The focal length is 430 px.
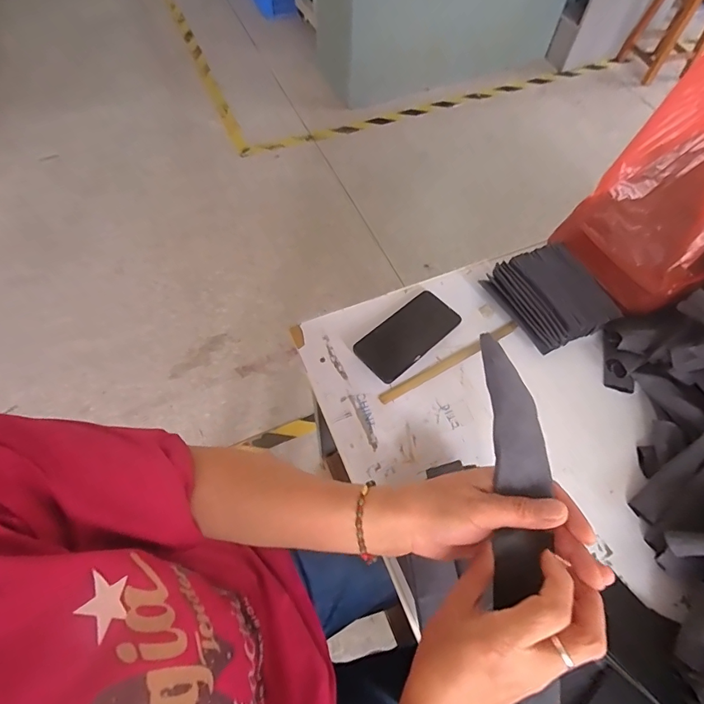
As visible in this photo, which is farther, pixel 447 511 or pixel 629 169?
pixel 629 169

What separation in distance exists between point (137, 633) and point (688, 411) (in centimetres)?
63.8

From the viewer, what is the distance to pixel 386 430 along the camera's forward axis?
588 mm

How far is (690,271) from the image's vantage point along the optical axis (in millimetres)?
582

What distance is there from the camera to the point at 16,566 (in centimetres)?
20.8

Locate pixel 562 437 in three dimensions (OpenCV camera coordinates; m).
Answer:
(0.290, 0.118, 0.590)

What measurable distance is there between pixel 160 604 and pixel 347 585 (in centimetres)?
34.2

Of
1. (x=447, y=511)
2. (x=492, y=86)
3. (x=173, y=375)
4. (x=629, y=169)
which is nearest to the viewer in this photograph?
(x=447, y=511)

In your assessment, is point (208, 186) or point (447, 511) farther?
point (208, 186)

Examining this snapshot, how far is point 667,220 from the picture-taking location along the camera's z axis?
58.0 centimetres

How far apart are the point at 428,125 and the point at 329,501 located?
216.8 cm

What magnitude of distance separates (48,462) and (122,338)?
1.381 m

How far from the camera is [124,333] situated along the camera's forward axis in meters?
1.513

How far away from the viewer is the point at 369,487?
0.360 meters

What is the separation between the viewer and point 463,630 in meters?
0.285

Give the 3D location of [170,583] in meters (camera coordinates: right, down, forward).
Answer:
(-0.122, 0.156, 0.288)

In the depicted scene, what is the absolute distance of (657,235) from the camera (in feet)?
1.933

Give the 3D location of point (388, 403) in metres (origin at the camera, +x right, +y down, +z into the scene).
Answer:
(0.051, 0.072, 0.601)

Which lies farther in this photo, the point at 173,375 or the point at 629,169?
the point at 173,375

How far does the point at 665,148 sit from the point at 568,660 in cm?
60.9

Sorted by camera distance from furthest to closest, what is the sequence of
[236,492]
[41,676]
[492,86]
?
1. [492,86]
2. [236,492]
3. [41,676]

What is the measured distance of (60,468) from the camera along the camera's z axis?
27.9 centimetres

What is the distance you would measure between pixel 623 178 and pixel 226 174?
181.0cm
